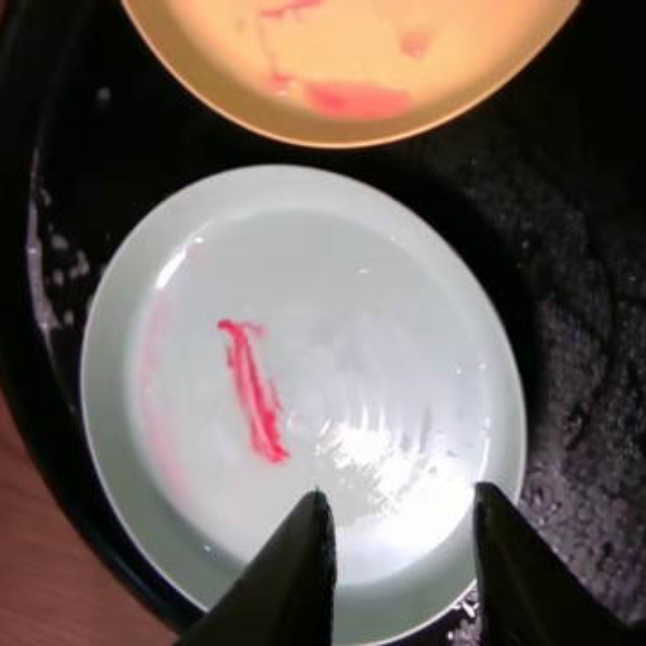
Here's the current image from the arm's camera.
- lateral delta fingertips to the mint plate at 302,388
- 34 mm to the left
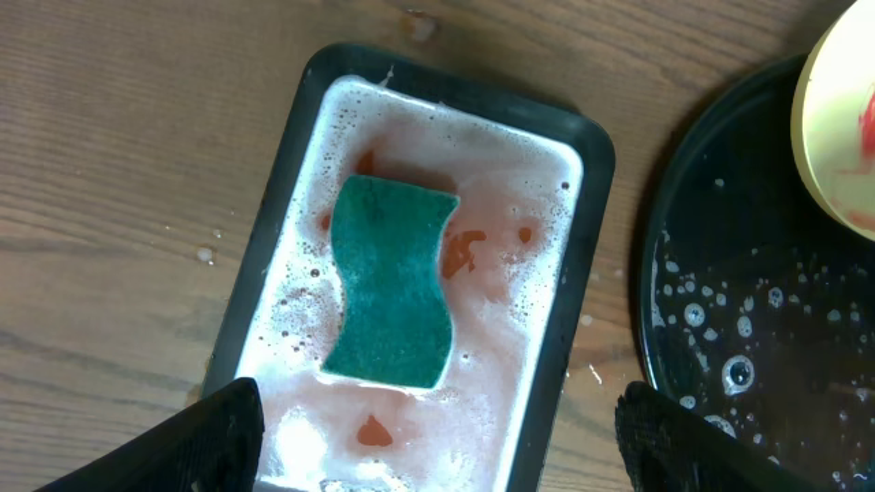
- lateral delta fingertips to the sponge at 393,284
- 28 mm to the left
